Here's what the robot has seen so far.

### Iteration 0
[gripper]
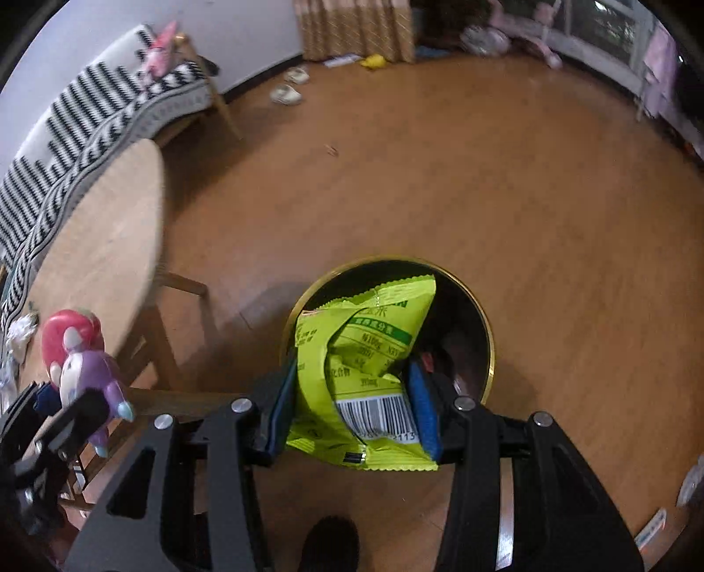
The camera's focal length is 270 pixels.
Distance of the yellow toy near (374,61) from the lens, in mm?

1152


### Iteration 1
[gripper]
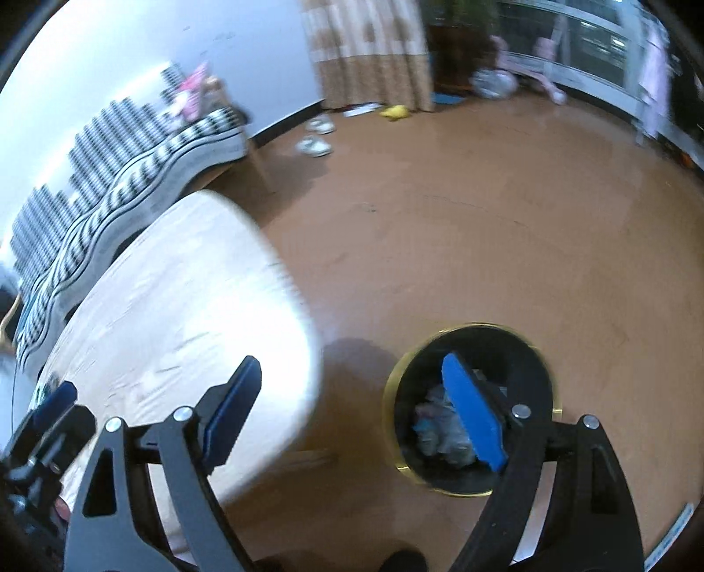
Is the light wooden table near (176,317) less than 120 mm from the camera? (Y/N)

N

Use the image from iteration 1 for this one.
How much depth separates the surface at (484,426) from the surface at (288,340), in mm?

128

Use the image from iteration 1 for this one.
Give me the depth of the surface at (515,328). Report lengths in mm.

579

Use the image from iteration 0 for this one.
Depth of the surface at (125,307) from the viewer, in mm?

143

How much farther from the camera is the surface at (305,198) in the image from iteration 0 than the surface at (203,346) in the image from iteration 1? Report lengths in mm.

551

